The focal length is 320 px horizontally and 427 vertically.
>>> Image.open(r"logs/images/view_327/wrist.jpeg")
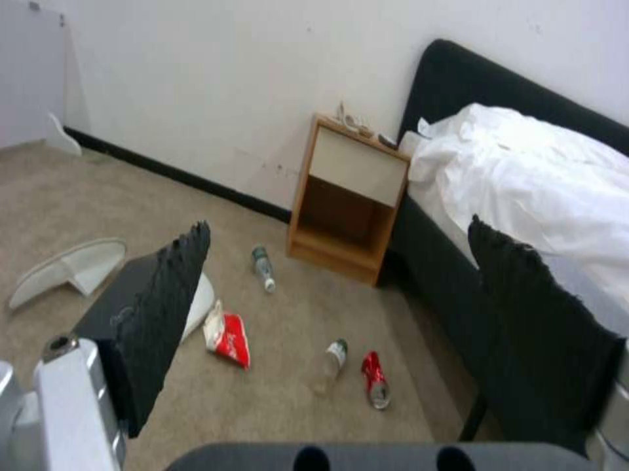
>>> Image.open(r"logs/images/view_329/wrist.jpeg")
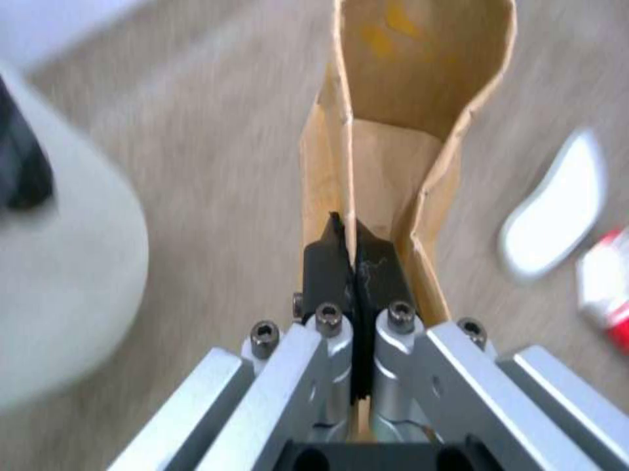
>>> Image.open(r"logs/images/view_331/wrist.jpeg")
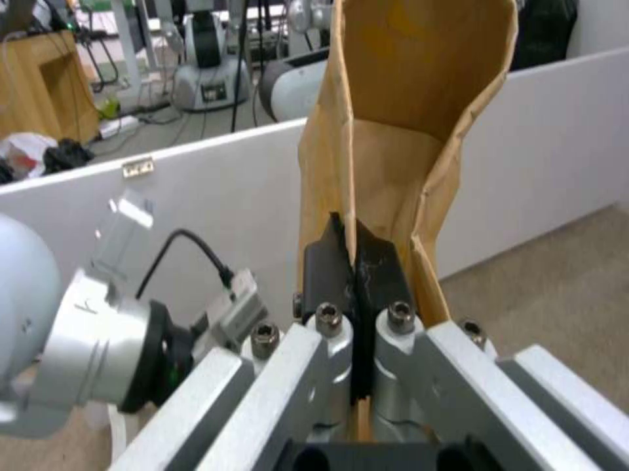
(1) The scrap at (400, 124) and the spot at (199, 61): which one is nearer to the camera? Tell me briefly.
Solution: The scrap at (400, 124).
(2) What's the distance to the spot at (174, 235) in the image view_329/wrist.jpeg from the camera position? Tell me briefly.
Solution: About 479 mm from the camera.
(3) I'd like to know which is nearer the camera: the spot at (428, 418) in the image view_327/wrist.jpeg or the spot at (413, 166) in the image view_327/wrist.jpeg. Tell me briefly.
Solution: Looks like the spot at (428, 418) in the image view_327/wrist.jpeg.
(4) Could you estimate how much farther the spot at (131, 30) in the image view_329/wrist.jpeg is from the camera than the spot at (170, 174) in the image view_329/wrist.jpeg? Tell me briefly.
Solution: Roughly 135 mm.
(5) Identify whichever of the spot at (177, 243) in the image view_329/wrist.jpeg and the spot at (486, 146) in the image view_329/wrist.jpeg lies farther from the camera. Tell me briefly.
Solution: Farther: the spot at (486, 146) in the image view_329/wrist.jpeg
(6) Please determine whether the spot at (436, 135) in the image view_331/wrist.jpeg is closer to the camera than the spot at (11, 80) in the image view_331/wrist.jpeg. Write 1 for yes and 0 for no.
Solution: 1
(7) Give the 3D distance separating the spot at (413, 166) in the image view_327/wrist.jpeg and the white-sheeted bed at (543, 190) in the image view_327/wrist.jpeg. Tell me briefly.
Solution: About 562 mm.
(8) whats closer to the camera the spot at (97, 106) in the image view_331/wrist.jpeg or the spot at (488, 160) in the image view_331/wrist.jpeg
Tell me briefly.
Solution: Should be the spot at (488, 160) in the image view_331/wrist.jpeg.
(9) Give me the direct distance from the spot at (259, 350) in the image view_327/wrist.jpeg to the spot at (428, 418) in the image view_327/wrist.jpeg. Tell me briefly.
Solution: approx 473 mm
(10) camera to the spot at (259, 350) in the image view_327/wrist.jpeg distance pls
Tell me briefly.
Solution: Around 838 mm.
